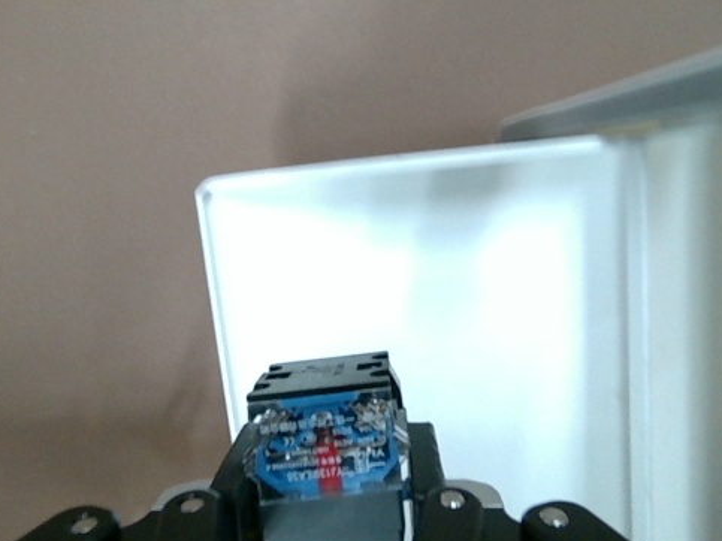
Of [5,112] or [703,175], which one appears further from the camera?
[5,112]

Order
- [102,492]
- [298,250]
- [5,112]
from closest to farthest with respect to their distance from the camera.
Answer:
[298,250] → [5,112] → [102,492]

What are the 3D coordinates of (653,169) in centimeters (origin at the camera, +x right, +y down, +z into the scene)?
(16.0, -5.5, 30.7)

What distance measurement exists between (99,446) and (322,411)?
11.62 inches

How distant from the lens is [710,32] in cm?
33.6

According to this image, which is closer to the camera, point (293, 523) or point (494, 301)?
point (293, 523)

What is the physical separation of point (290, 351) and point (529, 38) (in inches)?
8.93

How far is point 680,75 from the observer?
0.935 ft

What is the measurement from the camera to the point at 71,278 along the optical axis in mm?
349

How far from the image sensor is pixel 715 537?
331 millimetres

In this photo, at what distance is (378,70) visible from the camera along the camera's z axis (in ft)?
1.092

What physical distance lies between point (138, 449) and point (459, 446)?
20.1cm

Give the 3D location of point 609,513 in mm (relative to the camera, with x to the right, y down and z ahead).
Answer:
(143, 140, 334)

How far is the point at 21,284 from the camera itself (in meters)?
0.349

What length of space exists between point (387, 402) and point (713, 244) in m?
0.253

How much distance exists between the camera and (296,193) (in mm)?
265

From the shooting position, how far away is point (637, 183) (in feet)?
0.985

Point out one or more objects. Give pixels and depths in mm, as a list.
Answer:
- button (329, 455): 129 mm
